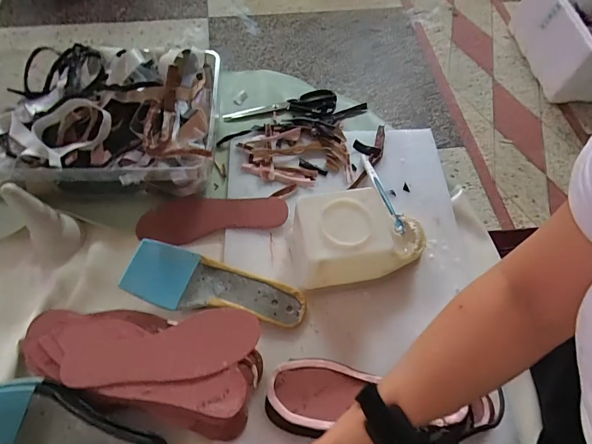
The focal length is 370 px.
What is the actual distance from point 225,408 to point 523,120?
71.96 inches

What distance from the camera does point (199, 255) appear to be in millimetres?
550

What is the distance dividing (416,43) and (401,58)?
0.13 metres

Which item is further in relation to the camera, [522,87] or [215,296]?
[522,87]

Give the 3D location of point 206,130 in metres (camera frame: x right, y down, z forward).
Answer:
(-0.141, -0.143, 0.579)

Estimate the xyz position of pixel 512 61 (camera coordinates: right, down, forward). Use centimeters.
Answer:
(111.0, -82.6, 190.0)

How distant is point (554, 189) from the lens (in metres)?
1.54

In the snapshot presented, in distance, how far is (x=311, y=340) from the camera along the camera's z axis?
0.50 m

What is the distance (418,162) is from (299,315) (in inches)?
13.85

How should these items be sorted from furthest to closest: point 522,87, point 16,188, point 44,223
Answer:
1. point 522,87
2. point 44,223
3. point 16,188

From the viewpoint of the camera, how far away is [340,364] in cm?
46.8

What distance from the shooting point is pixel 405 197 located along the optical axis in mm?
623

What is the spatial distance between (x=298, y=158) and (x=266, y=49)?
1.45 meters

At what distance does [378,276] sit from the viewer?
0.54 metres

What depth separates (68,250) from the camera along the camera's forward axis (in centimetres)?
55.3

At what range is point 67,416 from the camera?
42.6 cm

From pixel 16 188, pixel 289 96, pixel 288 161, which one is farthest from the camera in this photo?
pixel 289 96

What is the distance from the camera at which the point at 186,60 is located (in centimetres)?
63.5

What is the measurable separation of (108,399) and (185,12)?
212.6cm

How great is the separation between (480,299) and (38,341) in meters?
0.52

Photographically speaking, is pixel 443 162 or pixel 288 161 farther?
pixel 443 162

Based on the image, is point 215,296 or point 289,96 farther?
point 289,96

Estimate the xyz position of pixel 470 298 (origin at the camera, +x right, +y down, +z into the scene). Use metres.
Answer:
(0.149, 0.065, 0.316)
